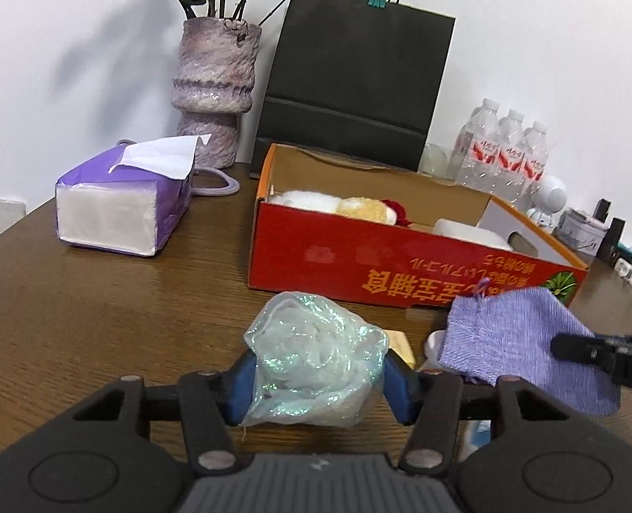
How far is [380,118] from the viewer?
0.500 meters

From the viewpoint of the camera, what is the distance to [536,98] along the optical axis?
0.573 m

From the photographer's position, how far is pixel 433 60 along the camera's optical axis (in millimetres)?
452

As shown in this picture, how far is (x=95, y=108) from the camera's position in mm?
564

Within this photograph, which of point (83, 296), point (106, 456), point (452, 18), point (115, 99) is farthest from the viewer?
point (115, 99)

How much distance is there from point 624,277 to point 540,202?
0.929 feet

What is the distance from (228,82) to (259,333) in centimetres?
43.9

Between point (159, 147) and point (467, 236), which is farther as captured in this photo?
point (467, 236)

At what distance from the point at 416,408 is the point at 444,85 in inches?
25.16

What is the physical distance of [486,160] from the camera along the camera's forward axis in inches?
23.00

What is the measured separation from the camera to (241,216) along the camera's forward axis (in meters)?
0.389

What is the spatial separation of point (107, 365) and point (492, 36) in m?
0.756

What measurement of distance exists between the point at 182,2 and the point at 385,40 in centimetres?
30.8

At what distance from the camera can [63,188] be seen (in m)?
0.233

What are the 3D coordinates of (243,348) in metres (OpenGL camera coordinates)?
(-0.045, -0.057, -0.211)

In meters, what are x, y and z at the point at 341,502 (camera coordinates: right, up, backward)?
(0.004, -0.039, -0.047)

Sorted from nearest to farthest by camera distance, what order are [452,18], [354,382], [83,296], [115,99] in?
[354,382]
[83,296]
[452,18]
[115,99]

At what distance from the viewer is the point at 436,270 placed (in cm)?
26.5

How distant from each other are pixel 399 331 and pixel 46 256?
0.994 feet

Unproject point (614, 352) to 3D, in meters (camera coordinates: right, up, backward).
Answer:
(0.164, -0.051, -0.136)

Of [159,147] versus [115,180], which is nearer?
[115,180]

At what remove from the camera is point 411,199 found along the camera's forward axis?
473 millimetres

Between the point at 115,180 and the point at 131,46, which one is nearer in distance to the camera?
the point at 115,180
